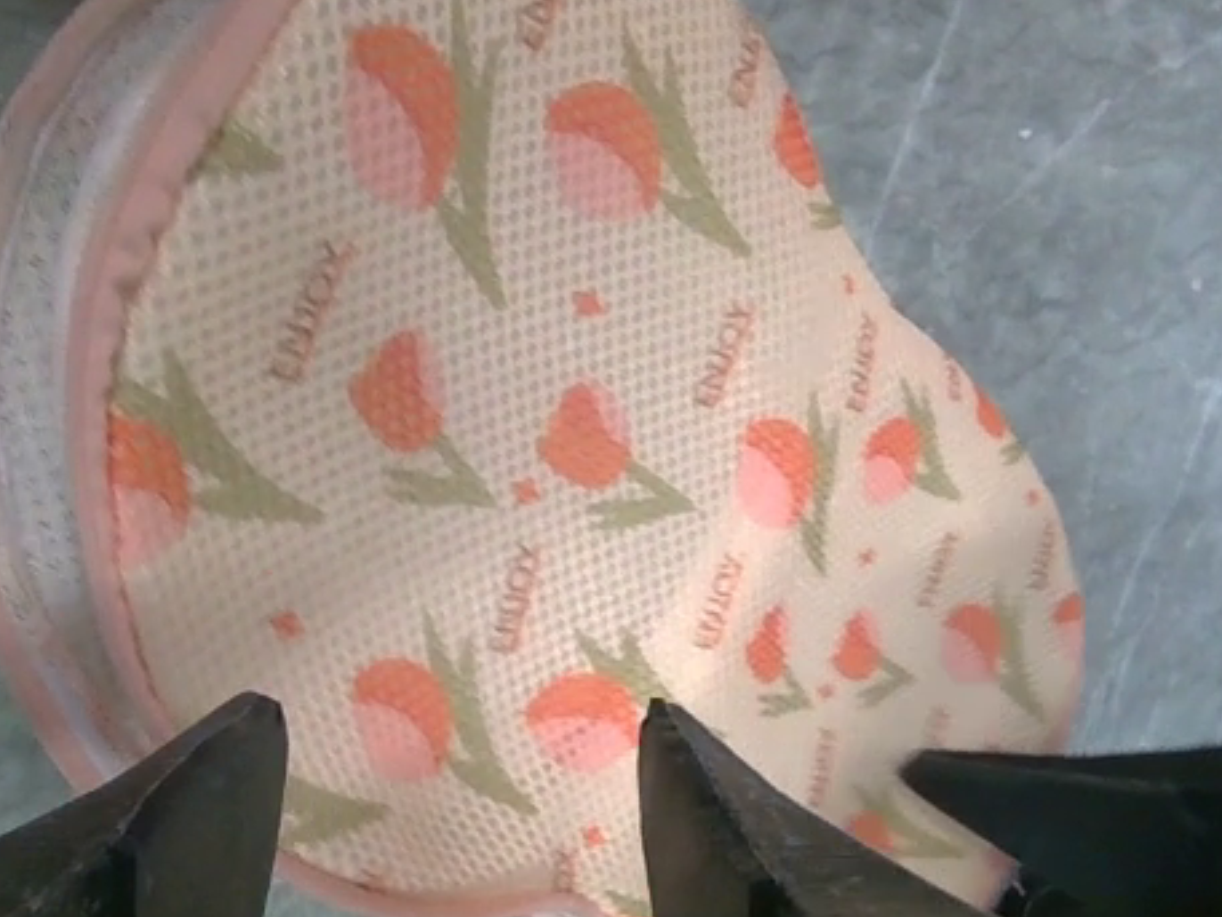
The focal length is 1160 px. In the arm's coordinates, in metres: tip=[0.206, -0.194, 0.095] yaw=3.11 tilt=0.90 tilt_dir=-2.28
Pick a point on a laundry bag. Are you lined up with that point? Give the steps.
Laundry bag: pixel (471, 442)
Where the gripper would land, going straight down: (272, 629)
Offset right in the picture ≈ 0.037 m
Offset up in the picture ≈ 0.029 m
Picture right, in the arm's axes = (cos(yaw), sin(yaw)) = (cos(3.11), sin(3.11)) = (-1.000, 0.032)
Picture up, in the arm's axes = (-sin(yaw), cos(yaw)) = (-0.032, -1.000)
Move = offset right * picture right + offset up * picture up = 0.037 * (-1.000, 0.032) + 0.029 * (-0.032, -1.000) = (-0.038, -0.028) m
Goal = tip + move = (0.206, -0.194) + (-0.038, -0.028) = (0.168, -0.222) m
Distance to move = sqrt((-0.038)^2 + (-0.028)^2) = 0.047 m
Lined up (within 0.02 m)? 0.047 >= 0.02, so no
